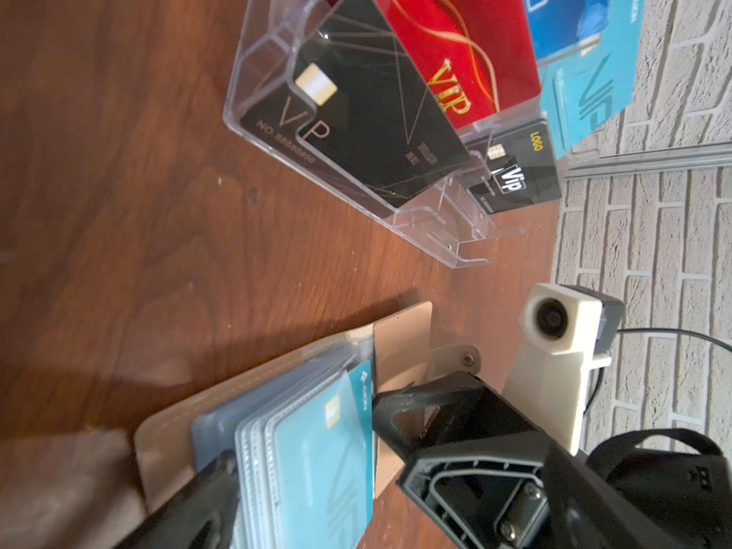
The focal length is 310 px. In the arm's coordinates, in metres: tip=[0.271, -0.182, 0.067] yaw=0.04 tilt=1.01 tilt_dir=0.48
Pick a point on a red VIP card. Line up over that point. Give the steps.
Red VIP card: pixel (461, 57)
Spot straight below the gripper: (311, 427)
Error right in the image ≈ 0.048 m
Error up in the image ≈ 0.131 m
Image right, in the arm's axes = (cos(yaw), sin(yaw)) = (cos(0.04), sin(0.04)) = (0.999, 0.040)
Image up, in the arm's axes = (-sin(yaw), cos(yaw)) = (-0.040, 0.999)
Move = error right × image right + error up × image up = 0.048 × (0.999, 0.040) + 0.131 × (-0.040, 0.999) = (0.043, 0.133) m
Goal = tip + move = (0.271, -0.182) + (0.043, 0.133) = (0.314, -0.049) m
Distance to move = √(0.043² + 0.133²) = 0.140 m
Already lined up (within 0.02 m)? 0.140 ≥ 0.02, so no
